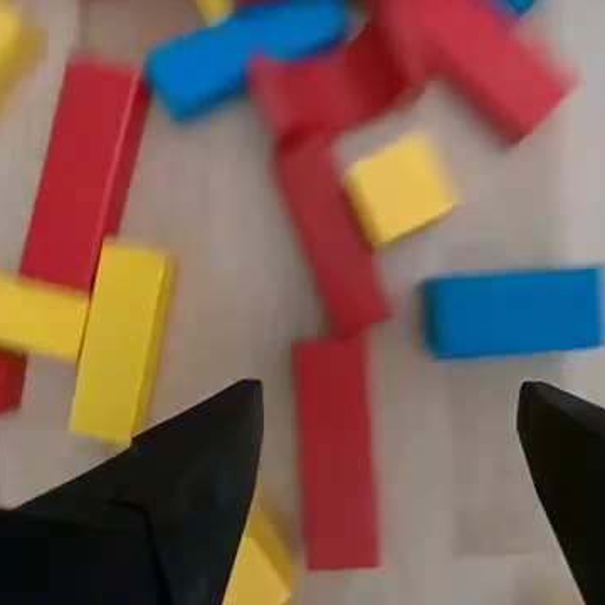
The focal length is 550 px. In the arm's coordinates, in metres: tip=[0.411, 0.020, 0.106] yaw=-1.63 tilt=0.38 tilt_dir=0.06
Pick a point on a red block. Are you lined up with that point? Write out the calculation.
Red block: at (328, 360)
Spot straight below the gripper: (385, 357)
Error right in the picture ≈ -0.022 m
Error up in the picture ≈ 0.000 m
Picture right, in the arm's axes = (cos(yaw), sin(yaw)) = (cos(-1.63), sin(-1.63)) = (-0.059, -0.998)
Picture up, in the arm's axes = (-sin(yaw), cos(yaw)) = (0.998, -0.059)
Move = error right · picture right + error up · picture up = -0.022 · (-0.059, -0.998) + 0.000 · (0.998, -0.059) = (0.001, 0.022) m
New position = tip + move = (0.411, 0.020) + (0.001, 0.022) = (0.412, 0.042) m
Length of the move = √(0.001² + 0.022²) = 0.022 m
Lined up (within 0.02 m)? 0.022 ≥ 0.02, so no
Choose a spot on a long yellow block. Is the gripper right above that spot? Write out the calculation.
Long yellow block: at (133, 279)
Spot straight below the gripper: (385, 357)
Error right in the picture ≈ -0.097 m
Error up in the picture ≈ 0.030 m
Picture right, in the arm's axes = (cos(yaw), sin(yaw)) = (cos(-1.63), sin(-1.63)) = (-0.059, -0.998)
Picture up, in the arm's axes = (-sin(yaw), cos(yaw)) = (0.998, -0.059)
Move = error right · picture right + error up · picture up = -0.097 · (-0.059, -0.998) + 0.030 · (0.998, -0.059) = (0.036, 0.095) m
New position = tip + move = (0.411, 0.020) + (0.036, 0.095) = (0.447, 0.115) m
Length of the move = √(0.036² + 0.095²) = 0.102 m
Lined up (within 0.02 m)? 0.102 ≥ 0.02, so no
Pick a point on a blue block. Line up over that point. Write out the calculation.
Blue block: at (515, 311)
Spot straight below the gripper: (385, 357)
Error right in the picture ≈ 0.045 m
Error up in the picture ≈ 0.019 m
Picture right, in the arm's axes = (cos(yaw), sin(yaw)) = (cos(-1.63), sin(-1.63)) = (-0.059, -0.998)
Picture up, in the arm's axes = (-sin(yaw), cos(yaw)) = (0.998, -0.059)
Move = error right · picture right + error up · picture up = 0.045 · (-0.059, -0.998) + 0.019 · (0.998, -0.059) = (0.016, -0.046) m
New position = tip + move = (0.411, 0.020) + (0.016, -0.046) = (0.427, -0.026) m
Length of the move = √(0.016² + (-0.046)²) = 0.049 m
Lined up to begin with (within 0.02 m)? 0.049 ≥ 0.02, so no
